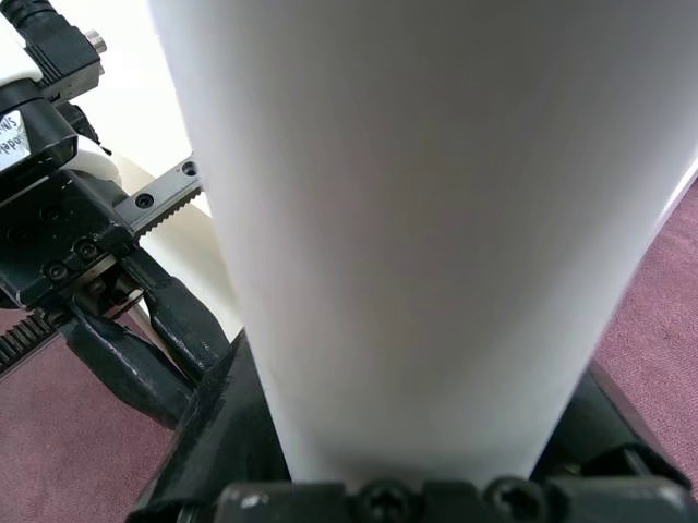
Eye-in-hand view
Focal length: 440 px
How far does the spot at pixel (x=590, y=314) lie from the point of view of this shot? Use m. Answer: The camera is 0.060 m from the spot at pixel (x=590, y=314).
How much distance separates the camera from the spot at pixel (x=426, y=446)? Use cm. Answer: It's roughly 7.0 cm from the lens.
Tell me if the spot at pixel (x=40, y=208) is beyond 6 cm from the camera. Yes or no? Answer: yes
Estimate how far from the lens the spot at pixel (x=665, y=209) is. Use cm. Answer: The camera is 5.3 cm from the spot at pixel (x=665, y=209).
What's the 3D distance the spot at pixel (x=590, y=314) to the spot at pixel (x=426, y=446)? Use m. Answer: approx 0.032 m
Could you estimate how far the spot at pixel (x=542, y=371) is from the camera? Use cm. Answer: Roughly 6.3 cm from the viewpoint.
